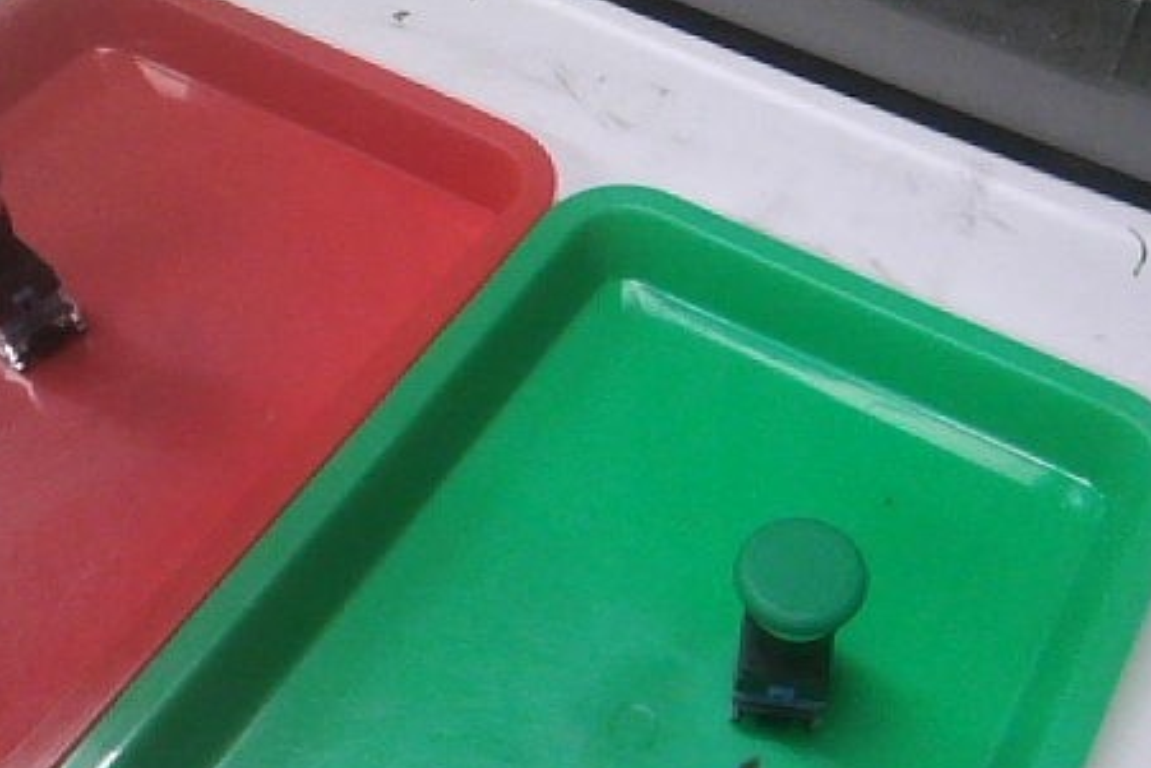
the green button width estimate (inches) = 1.4
the red tray vs the green button farther = red tray
real distance the red tray at (x=266, y=215) to the green button at (x=800, y=572) (inches) = 11.6
